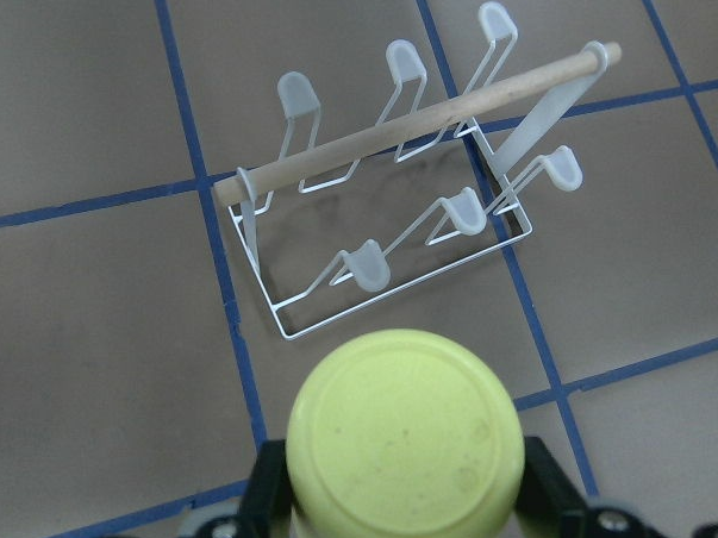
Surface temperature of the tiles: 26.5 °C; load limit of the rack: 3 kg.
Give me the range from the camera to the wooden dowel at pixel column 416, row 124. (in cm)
30.1 centimeters

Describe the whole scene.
A white wire rack with six padded prongs and a wooden rod along its top stands on a grey-brown tiled surface with dark blue lines between the tiles. In front of it, close to the camera, is a round, pale yellow-green object. Dark parts, probably of a gripper, show on either side of the round object.

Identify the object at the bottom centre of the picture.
It is a smooth, round, pale yellow-green object, possibly an upside-down cup.

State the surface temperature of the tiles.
The surface temperature of the tiles is 26.5 °C.

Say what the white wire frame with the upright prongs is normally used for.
Holding cups or similar items

